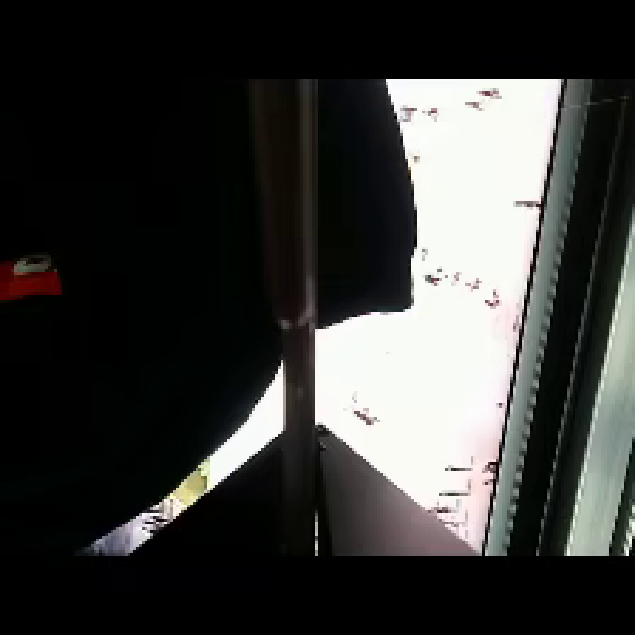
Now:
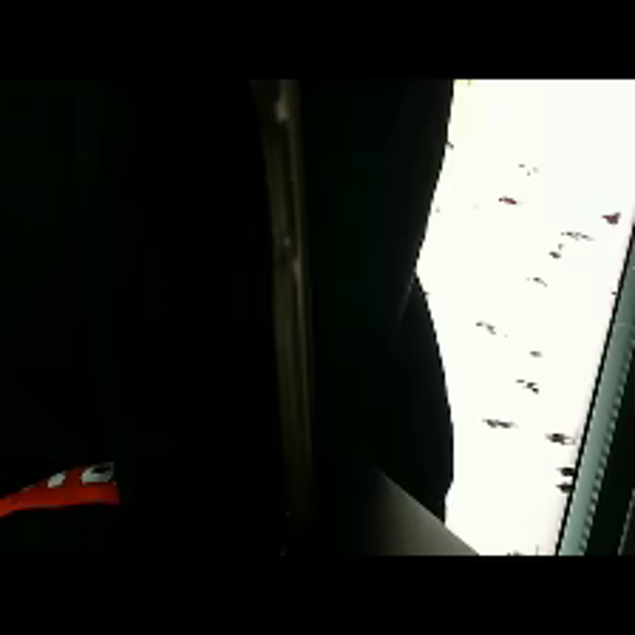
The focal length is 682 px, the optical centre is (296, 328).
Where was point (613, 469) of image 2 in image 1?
[581, 205]
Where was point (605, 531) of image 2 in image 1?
[574, 271]
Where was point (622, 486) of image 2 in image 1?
[590, 222]
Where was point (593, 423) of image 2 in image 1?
[559, 159]
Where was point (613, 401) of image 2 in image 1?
[579, 132]
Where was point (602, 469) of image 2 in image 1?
[569, 206]
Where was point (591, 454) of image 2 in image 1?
[557, 193]
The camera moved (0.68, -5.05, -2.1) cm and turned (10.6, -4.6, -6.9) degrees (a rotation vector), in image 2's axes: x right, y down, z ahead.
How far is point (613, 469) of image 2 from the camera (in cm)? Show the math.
Match in image 1: (581, 205)
Lens distortion: small
Corrected for the turn = (581, 205) rotated by (-10.6, 4.6, 6.9) degrees = (649, 369)
Disparity in y = 369 - 469 = -100 px
Pixels from centre = 369 - 328 = 41 px
Depth = (focal length * move down - pixels from centre * move ahead) / disparity = (682 * (-5.05) - 41 * (-2.1)) / (-100) = (-3444.1 - (-86.1)) / (-100) = -3358 / (-100) = 33.6 cm
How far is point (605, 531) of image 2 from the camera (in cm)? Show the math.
Match in image 1: (574, 271)
Lens distortion: small
Corrected for the turn = (574, 271) rotated by (-10.6, 4.6, 6.9) degrees = (640, 436)
Disparity in y = 436 - 531 = -95 px
Pixels from centre = 436 - 328 = 108 px
Depth = (focal length * move down - pixels from centre * move ahead) / disparity = (682 * (-5.05) - 108 * (-2.1)) / (-95) = (-3444.1 - (-226.8)) / (-95) = -3217.3 / (-95) = 33.9 cm
